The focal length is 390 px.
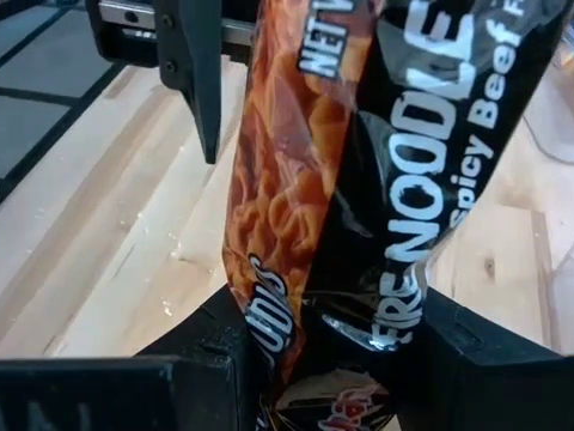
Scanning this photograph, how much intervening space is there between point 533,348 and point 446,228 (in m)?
0.024

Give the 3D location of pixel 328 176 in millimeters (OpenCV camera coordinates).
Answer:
(6, -6, 61)

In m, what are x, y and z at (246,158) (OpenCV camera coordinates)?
(-0.007, -0.010, 0.070)

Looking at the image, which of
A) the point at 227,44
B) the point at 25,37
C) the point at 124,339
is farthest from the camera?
the point at 25,37

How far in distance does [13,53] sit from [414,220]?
291.1cm

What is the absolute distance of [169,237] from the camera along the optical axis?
34.6cm

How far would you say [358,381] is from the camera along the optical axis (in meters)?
0.075

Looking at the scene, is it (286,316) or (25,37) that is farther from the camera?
(25,37)

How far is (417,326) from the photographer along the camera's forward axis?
7.1 cm

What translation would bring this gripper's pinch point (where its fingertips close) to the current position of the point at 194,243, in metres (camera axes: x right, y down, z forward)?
(-0.092, 0.006, 0.232)

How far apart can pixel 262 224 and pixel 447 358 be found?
1.48 inches

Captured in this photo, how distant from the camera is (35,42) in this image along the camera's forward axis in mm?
2345

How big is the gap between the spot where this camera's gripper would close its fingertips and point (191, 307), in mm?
219

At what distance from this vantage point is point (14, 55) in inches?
88.79

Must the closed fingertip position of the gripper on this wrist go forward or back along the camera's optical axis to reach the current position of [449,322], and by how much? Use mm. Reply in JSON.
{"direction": "back", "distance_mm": 40}

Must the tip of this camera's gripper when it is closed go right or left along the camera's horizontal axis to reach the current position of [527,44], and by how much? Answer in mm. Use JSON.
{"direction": "right", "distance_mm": 22}

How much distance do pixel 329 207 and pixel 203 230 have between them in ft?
0.978

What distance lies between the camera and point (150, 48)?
0.209 meters

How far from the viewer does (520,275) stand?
308 millimetres

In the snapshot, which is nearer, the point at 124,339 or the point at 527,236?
the point at 124,339

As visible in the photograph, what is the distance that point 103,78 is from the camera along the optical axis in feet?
1.657

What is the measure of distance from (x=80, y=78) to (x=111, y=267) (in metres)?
2.128

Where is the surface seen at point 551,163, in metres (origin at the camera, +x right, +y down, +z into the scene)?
(0.262, -0.051, 0.381)

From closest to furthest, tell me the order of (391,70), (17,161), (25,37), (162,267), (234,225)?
(391,70)
(234,225)
(162,267)
(17,161)
(25,37)

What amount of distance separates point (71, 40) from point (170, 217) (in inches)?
100.39

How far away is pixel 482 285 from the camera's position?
30.5 cm

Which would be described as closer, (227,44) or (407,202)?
(407,202)
